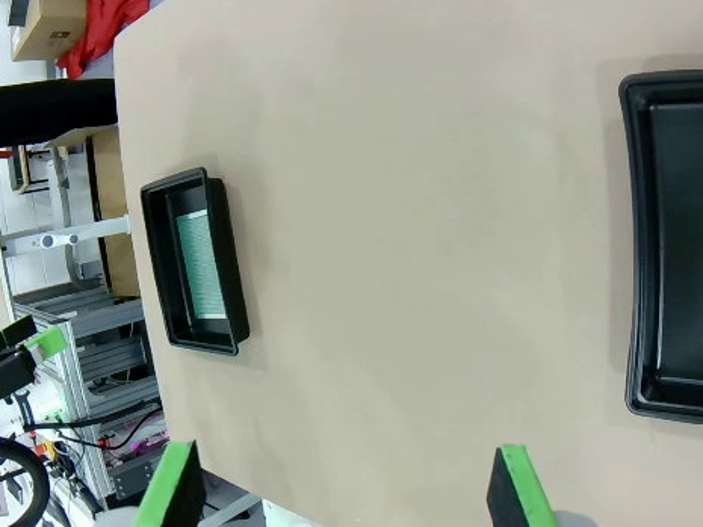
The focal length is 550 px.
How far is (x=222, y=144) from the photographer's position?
51.9 centimetres

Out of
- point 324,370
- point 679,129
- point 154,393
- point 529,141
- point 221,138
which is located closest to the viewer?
point 679,129

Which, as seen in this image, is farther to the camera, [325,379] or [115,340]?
[115,340]

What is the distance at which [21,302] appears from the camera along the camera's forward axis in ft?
6.467

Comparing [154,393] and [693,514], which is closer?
[693,514]

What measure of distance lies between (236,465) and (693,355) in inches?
20.73

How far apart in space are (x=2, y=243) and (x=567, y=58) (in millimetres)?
1440

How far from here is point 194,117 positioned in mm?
545

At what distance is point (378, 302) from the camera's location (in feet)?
1.406

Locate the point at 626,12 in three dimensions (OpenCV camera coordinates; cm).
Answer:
(16.2, -15.1, 26.6)

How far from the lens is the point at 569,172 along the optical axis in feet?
1.025

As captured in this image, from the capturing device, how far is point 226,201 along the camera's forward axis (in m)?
0.520

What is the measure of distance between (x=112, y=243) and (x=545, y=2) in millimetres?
1765

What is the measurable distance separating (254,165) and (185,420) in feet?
1.241

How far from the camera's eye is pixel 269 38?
0.453m

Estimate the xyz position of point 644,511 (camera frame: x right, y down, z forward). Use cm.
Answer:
(20.4, 16.6, 30.4)

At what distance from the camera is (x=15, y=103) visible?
1282 millimetres

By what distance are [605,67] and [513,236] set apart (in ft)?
0.413

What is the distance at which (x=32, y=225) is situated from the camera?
2.769 m

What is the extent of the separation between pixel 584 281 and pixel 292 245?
0.259m

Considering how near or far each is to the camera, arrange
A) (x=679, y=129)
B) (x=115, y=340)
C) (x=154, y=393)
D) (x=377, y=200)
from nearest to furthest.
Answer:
(x=679, y=129)
(x=377, y=200)
(x=154, y=393)
(x=115, y=340)

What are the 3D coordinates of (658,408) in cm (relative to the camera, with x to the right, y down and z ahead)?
(17.8, 8.1, 26.9)

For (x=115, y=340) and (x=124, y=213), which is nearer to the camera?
(x=124, y=213)
